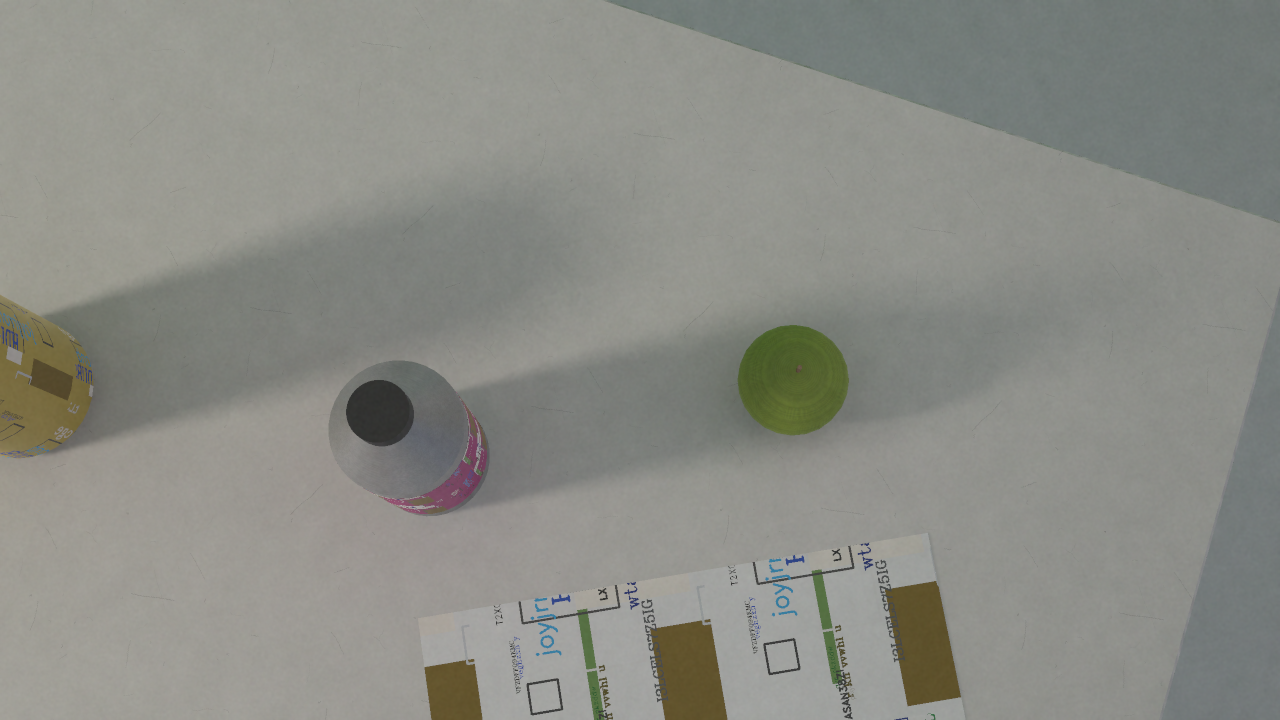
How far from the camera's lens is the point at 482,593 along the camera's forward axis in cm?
83.8

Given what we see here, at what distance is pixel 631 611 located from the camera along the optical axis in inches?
32.89

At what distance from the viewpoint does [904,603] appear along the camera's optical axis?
835 millimetres

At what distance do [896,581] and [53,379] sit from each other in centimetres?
48.4

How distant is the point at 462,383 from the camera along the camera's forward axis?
2.829 feet

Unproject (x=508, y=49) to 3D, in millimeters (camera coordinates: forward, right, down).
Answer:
(903, -81, -192)

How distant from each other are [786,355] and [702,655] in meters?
0.178

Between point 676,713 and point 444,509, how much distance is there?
0.572 feet

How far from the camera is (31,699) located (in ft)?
2.719

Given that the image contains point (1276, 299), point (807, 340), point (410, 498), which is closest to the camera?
point (410, 498)

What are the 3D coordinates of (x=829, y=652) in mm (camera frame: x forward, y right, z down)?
(830, 108, 166)

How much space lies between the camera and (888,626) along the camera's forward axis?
32.79 inches

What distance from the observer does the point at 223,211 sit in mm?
884

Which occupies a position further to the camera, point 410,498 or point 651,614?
point 651,614

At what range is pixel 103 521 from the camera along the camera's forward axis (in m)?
0.848

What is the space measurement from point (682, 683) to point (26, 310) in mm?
418

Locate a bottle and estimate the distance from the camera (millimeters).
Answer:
(409, 438), 707 millimeters

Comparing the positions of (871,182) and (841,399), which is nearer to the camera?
(841,399)
